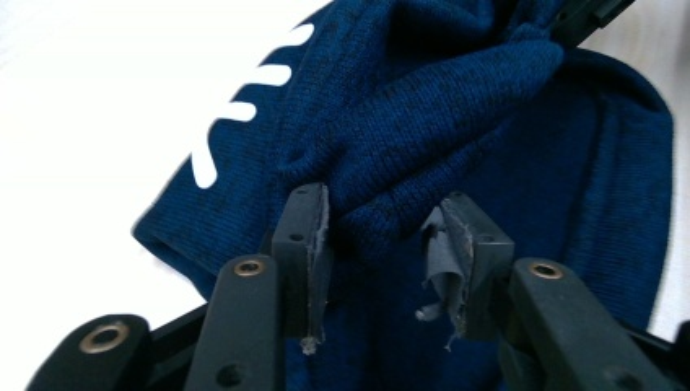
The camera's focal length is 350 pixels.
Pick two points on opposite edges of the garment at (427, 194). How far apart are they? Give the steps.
Actual size ≈ 22.6 cm
Endpoints: (161, 194), (669, 194)
Apparent size = 669 - 161 = 508 px
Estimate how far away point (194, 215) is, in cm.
12.6
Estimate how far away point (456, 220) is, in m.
0.086
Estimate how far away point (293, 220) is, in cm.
8.2
